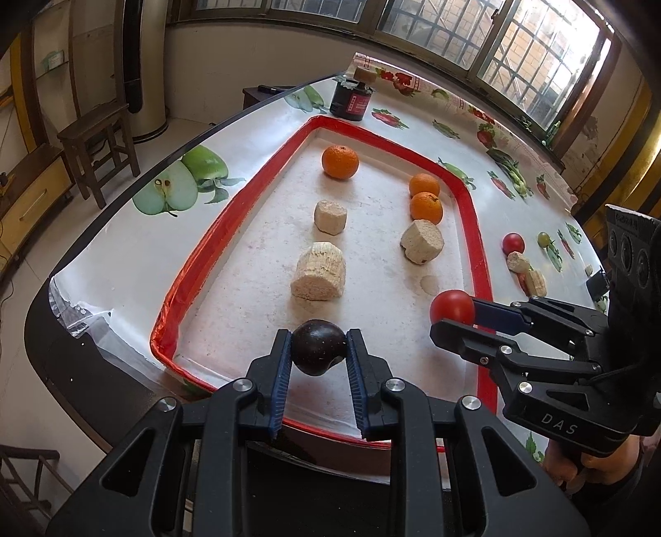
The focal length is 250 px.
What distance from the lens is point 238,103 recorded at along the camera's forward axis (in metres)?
1.41

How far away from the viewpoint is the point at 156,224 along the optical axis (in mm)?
159

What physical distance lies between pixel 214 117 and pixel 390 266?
6.367 feet

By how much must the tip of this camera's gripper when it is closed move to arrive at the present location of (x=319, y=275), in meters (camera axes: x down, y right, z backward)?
(-0.032, 0.001, -0.013)

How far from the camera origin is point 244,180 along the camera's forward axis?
21.4cm

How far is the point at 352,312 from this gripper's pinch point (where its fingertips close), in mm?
43

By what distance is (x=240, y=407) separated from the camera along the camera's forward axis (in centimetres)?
7.0

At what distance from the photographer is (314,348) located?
110mm

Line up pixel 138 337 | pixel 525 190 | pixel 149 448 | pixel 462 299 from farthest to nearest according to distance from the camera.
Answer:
pixel 525 190, pixel 462 299, pixel 138 337, pixel 149 448

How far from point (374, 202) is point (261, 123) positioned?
16.0cm

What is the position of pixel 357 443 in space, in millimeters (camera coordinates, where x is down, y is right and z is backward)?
(78, 18, -95)

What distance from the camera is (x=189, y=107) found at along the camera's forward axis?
1.48 m

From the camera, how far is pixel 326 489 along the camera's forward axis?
10.0cm

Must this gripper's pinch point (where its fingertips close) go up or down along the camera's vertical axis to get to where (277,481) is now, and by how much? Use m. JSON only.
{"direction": "down", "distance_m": 0.075}

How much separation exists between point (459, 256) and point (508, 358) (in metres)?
0.16

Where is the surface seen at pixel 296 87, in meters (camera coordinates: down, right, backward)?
(-0.308, -0.034, -0.346)

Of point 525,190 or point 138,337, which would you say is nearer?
point 138,337

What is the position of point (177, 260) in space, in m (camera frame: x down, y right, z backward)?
(-0.007, -0.095, -0.154)

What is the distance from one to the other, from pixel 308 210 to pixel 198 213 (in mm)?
90

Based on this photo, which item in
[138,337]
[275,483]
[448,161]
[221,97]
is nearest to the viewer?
[275,483]

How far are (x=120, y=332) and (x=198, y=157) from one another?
0.526ft

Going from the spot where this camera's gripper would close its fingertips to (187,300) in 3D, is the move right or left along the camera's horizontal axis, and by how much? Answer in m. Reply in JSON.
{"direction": "left", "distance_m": 0.071}

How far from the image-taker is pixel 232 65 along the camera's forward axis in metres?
1.16

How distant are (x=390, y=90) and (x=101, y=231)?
2.166 ft

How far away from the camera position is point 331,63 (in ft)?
3.49

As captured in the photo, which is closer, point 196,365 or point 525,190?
point 196,365

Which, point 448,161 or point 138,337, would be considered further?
point 448,161
